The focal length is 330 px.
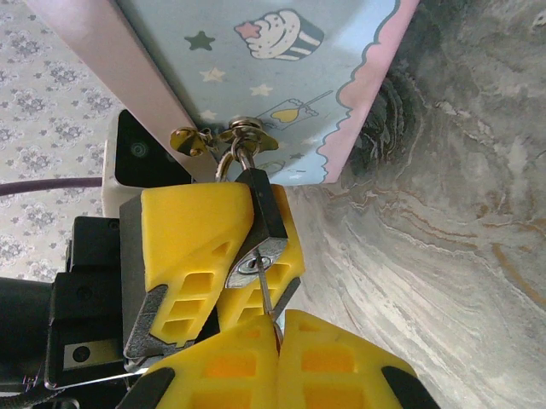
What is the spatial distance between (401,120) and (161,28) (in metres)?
0.104

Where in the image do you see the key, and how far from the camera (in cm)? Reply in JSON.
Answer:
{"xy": [266, 294], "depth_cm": 9.3}

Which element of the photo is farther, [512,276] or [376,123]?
[376,123]

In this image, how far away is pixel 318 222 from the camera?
25.9 centimetres

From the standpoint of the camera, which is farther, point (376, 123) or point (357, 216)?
point (357, 216)

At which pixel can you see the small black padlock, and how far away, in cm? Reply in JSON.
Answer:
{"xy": [260, 213], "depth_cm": 9.2}

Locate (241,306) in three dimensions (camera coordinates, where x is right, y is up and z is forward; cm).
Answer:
(-1.2, -3.7, 12.0)

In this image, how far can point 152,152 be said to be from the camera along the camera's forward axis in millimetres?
162

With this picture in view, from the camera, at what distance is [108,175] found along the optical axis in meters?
0.153

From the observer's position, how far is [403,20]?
0.080 m

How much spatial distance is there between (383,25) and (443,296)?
0.319ft

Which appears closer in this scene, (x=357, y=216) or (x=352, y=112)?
(x=352, y=112)

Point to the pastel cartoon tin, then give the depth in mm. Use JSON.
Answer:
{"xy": [281, 77], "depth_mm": 93}

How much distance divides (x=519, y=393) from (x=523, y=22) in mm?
103

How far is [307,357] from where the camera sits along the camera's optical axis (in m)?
0.071

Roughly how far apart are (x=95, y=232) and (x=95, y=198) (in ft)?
2.020

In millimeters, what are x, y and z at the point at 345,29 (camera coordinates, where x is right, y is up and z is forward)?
(17, 43, 81)

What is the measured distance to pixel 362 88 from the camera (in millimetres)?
103

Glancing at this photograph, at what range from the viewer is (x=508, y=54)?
90mm

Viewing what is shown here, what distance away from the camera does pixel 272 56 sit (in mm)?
86
